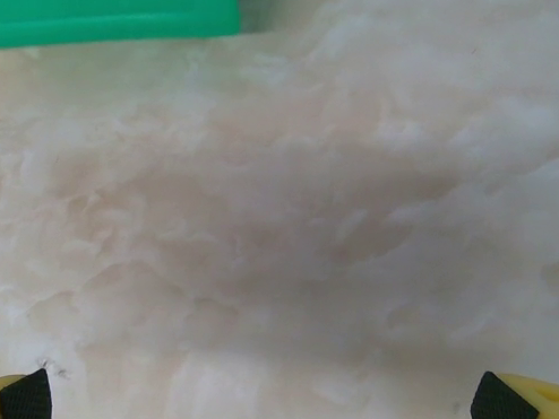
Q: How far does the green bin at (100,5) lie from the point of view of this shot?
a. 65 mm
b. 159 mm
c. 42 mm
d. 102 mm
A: b
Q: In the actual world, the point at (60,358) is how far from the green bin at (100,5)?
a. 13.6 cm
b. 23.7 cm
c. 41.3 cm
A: a
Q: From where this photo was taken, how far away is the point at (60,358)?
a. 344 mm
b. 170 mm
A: b
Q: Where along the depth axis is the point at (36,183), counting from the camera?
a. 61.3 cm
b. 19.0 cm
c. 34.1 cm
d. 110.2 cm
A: b
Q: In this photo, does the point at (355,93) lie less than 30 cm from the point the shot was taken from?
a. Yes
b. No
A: a
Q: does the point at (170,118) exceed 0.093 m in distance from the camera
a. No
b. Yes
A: b
